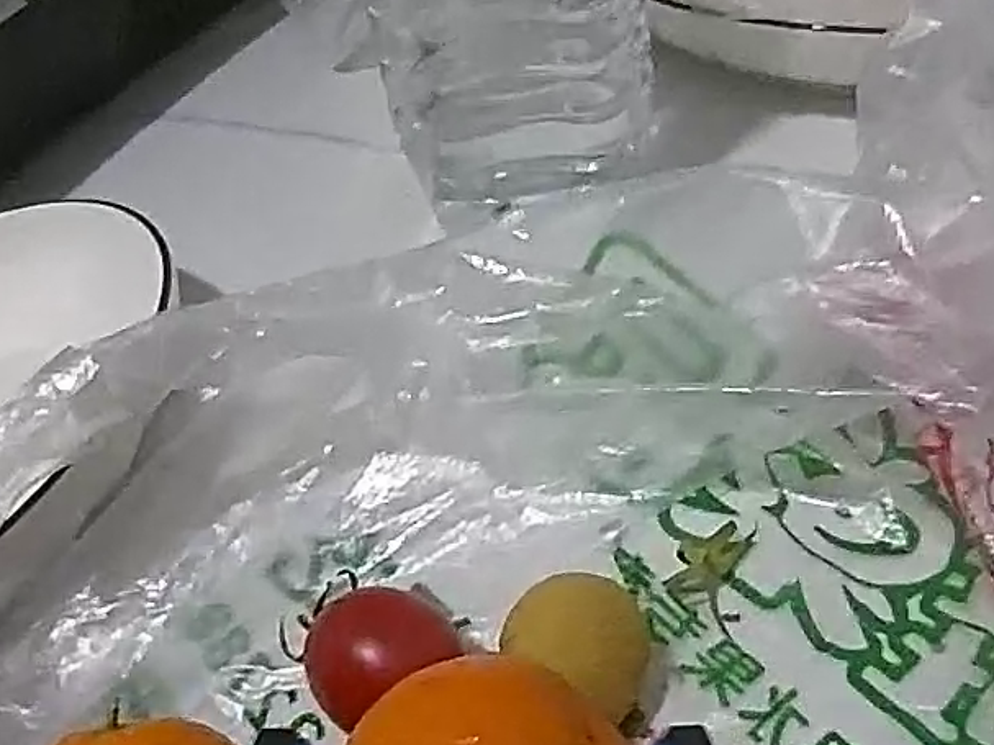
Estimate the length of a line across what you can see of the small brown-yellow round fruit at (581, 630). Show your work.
Physical size ≈ 2.2 cm
Opposite edges: (525, 594), (645, 671)
Apparent size = sqrt((645 - 525)^2 + (671 - 594)^2) = 143 px
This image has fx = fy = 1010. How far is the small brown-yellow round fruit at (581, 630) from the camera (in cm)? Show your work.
Distance = focal length * physical size / apparent size = 1010 * 2.2 / 143 = 15.5 cm
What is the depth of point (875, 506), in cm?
18.0
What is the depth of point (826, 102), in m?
0.293
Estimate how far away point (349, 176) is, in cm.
31.5
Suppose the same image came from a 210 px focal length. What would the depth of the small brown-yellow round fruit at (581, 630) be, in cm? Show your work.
Distance = focal length * physical size / apparent size = 210 * 2.2 / 143 = 3.2 cm
